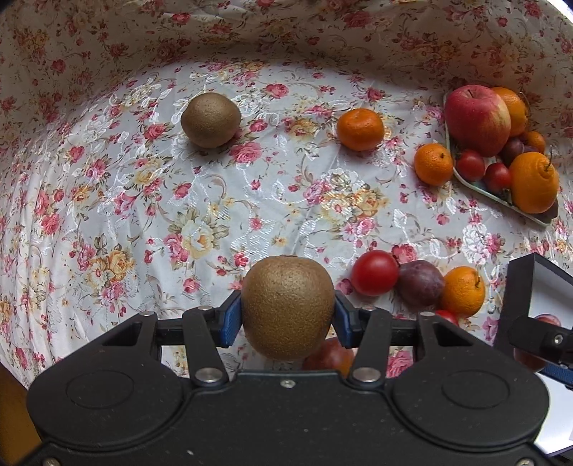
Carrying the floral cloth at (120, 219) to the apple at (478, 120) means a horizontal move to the right in the frame.
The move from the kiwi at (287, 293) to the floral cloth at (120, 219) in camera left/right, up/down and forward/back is 15 cm left, 4 cm up and 10 cm forward.
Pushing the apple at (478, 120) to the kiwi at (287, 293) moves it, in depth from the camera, closer
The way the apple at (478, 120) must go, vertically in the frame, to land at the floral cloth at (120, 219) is down.
